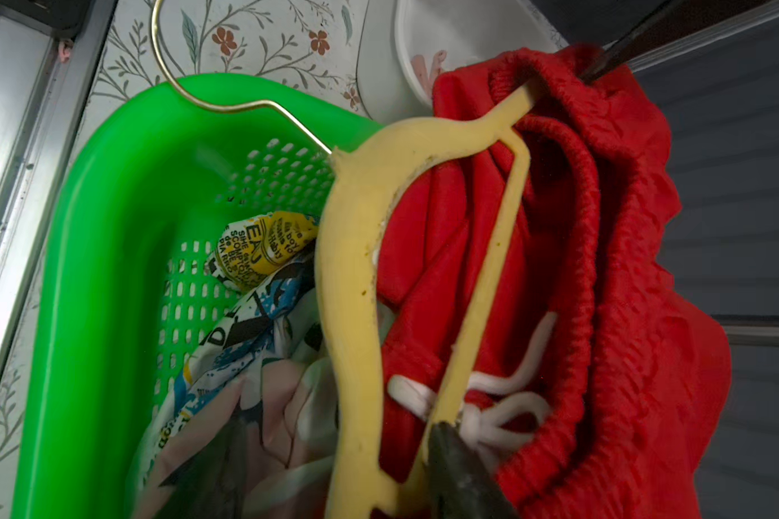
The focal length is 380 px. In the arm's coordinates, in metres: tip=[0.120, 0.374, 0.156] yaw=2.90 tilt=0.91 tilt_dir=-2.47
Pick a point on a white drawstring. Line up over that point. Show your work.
White drawstring: at (509, 393)
Going straight down, the gripper lands at: (204, 383)
Error right in the picture: about 0.050 m
Error up in the picture: about 0.008 m, after correcting for the viewing angle (in raw pixels, the point is below the landing spot)
Picture right, in the arm's axes = (cos(yaw), sin(yaw)) = (cos(2.90), sin(2.90)) = (-0.971, 0.239)
Picture up, in the arm's axes = (-sin(yaw), cos(yaw)) = (-0.239, -0.971)
Move = error right * picture right + error up * picture up = 0.050 * (-0.971, 0.239) + 0.008 * (-0.239, -0.971) = (-0.050, 0.004) m
Target = tip + move = (0.120, 0.374) + (-0.050, 0.004) = (0.070, 0.378) m
Length of the move = sqrt((-0.050)^2 + 0.004^2) = 0.050 m
Lined up to begin with (within 0.02 m)? 0.050 >= 0.02, so no
